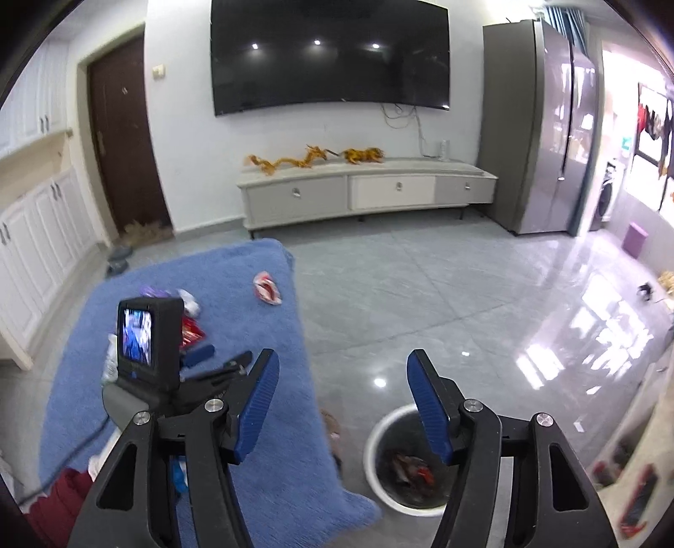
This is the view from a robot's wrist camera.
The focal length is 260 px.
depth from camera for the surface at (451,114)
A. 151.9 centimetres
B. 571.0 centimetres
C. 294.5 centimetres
A. 151.9 centimetres
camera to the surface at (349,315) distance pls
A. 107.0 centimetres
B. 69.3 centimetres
A. 107.0 centimetres
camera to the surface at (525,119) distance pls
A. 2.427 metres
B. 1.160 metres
B. 1.160 metres
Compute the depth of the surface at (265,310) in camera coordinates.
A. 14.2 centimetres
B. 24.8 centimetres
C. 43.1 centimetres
C. 43.1 centimetres
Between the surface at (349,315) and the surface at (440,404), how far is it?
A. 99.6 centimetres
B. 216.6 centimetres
A. 99.6 centimetres
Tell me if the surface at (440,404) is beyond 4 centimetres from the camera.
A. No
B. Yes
B. Yes
